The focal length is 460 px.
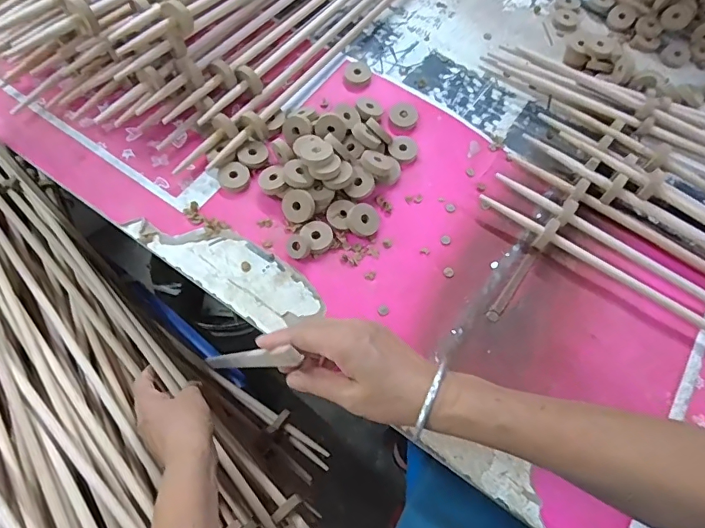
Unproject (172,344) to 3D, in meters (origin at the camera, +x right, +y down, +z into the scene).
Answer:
(-0.259, 0.116, 0.663)

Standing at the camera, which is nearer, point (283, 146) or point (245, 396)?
point (283, 146)

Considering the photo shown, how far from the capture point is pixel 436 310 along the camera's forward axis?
1.543 feet

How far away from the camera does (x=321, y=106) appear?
571 millimetres

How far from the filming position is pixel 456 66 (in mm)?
617

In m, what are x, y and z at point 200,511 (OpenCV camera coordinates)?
(-0.122, 0.198, 0.369)

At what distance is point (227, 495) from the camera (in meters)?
0.498

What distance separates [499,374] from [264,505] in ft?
0.911

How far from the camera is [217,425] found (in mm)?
509

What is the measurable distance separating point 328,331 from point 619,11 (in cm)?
65.5

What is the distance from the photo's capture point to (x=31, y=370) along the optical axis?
499 millimetres

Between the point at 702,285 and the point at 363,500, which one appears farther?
the point at 363,500

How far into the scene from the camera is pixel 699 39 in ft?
2.084

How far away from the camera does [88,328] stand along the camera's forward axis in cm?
56.6

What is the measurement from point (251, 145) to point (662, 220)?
464 millimetres

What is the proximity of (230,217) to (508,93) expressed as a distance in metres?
0.391

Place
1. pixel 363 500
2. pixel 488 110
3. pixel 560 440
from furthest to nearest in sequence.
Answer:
pixel 363 500 → pixel 488 110 → pixel 560 440

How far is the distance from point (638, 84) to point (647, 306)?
0.297 m

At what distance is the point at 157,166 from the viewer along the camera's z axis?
522 millimetres

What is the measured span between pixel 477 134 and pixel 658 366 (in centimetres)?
32.2

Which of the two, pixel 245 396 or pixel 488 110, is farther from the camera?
pixel 245 396

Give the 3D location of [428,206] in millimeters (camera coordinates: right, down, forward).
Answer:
(86, -66, 523)

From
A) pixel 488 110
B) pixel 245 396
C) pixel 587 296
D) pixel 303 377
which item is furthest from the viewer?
pixel 245 396
